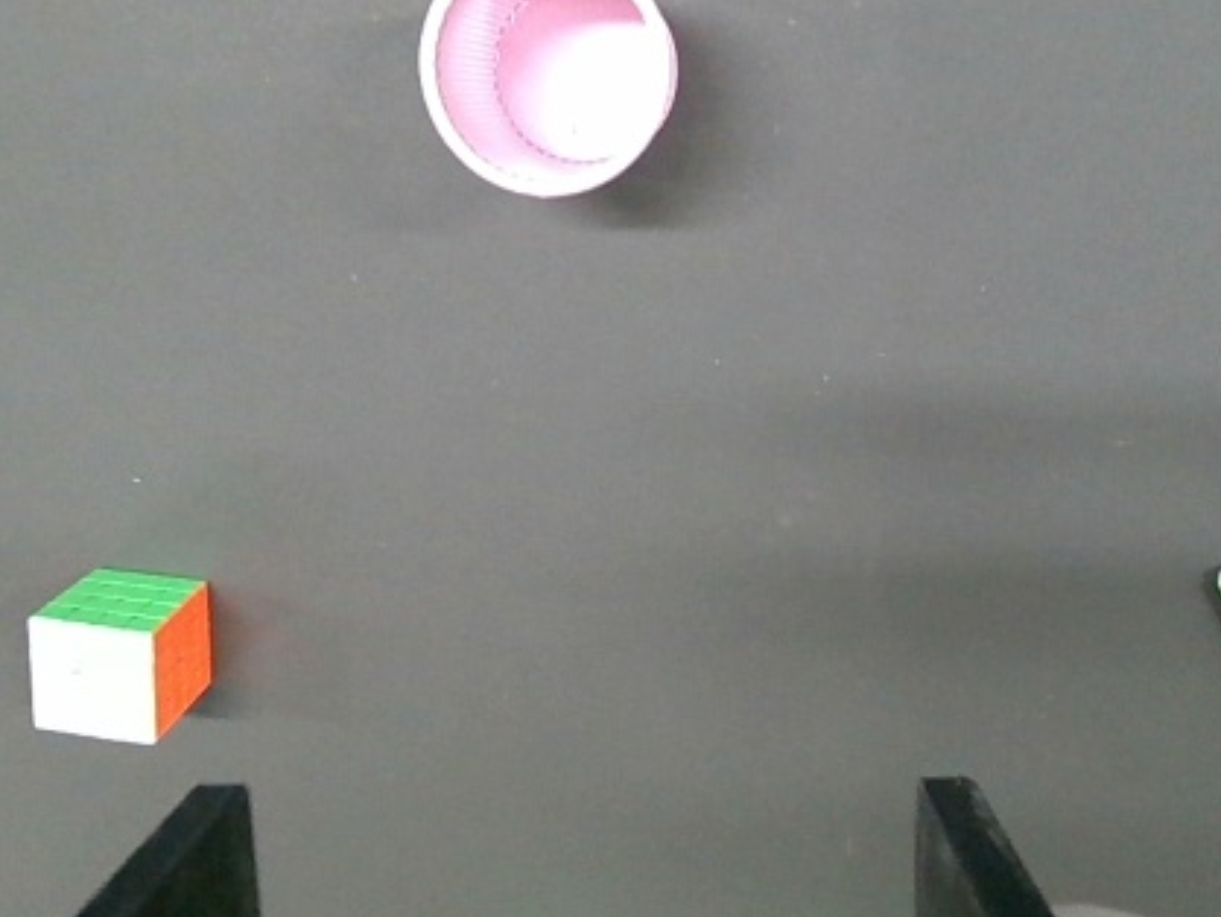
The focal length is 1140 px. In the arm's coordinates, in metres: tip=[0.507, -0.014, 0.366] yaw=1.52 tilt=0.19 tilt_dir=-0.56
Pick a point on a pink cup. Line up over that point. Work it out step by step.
Pink cup: pixel (550, 65)
Going straight down, the gripper lands at: (711, 362)
Offset right in the image ~ -0.069 m
Offset up in the image ~ 0.133 m
Image right, in the arm's axes = (cos(yaw), sin(yaw)) = (cos(1.52), sin(1.52)) = (0.051, 0.999)
Image up, in the arm's axes = (-sin(yaw), cos(yaw)) = (-0.999, 0.051)
Move = offset right * image right + offset up * image up = -0.069 * (0.051, 0.999) + 0.133 * (-0.999, 0.051) = (-0.136, -0.062) m
Goal = tip + move = (0.507, -0.014) + (-0.136, -0.062) = (0.371, -0.076) m
Distance to move = sqrt((-0.136)**2 + (-0.062)**2) = 0.149 m
Lined up before moving (within 0.02 m)? 0.149 >= 0.02, so no
